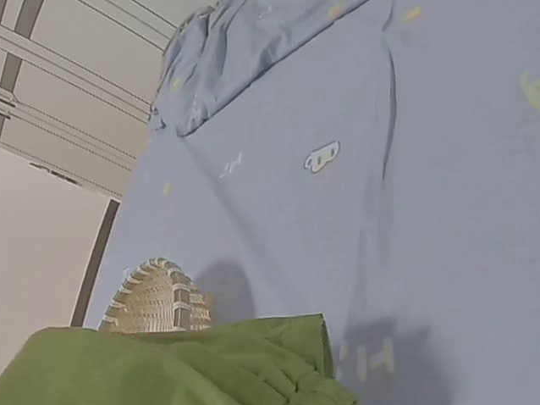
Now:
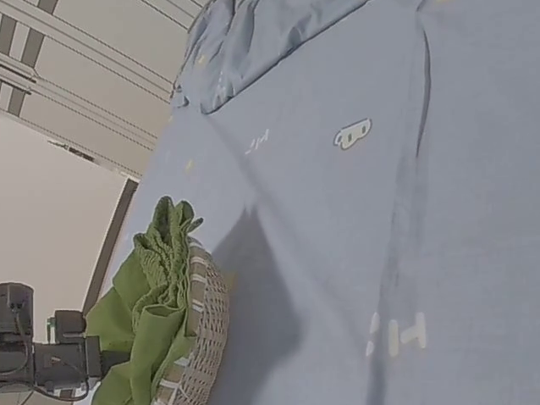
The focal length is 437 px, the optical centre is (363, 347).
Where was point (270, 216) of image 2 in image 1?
[244, 241]
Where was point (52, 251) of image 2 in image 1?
[36, 272]
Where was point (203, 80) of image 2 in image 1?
[178, 103]
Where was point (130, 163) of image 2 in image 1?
[111, 184]
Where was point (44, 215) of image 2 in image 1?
[27, 239]
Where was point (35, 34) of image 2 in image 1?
[12, 58]
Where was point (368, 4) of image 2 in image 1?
[336, 24]
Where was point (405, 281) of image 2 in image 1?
[372, 306]
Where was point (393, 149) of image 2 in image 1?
[360, 172]
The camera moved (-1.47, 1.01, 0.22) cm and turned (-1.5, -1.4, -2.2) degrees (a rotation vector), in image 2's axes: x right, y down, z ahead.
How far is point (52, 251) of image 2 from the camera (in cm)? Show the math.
Same point in image 1: (36, 272)
Lens distortion: too large to triangulate
Depth ≈ 269.6 cm
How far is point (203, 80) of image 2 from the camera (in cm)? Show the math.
Same point in image 1: (178, 103)
Lens distortion: too large to triangulate
Depth ≈ 80.7 cm
